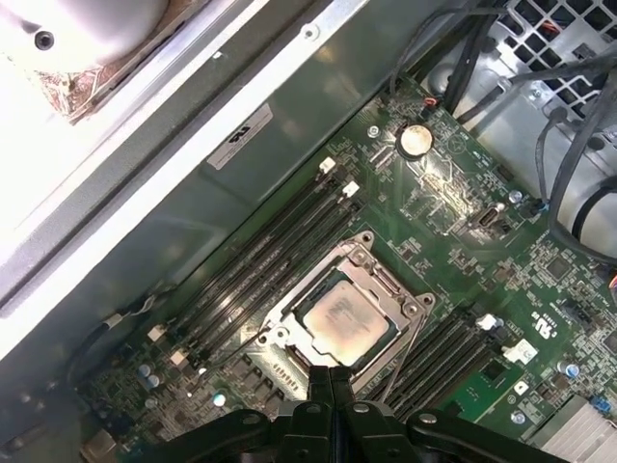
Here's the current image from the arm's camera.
need distance the surface at 16,433 to the surface at 544,359
(Unit: cm)
29.1 cm
How much is the distance from the cpu near 340,323 to the surface at 519,429 in cm?
~13.3 cm
I need the depth offset of the surface at 440,338 relative to the surface at 311,92, please. (Unit: cm)
The surface at 440,338 is farther by 8.0 cm.
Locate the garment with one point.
I don't see the garment anywhere in the frame.
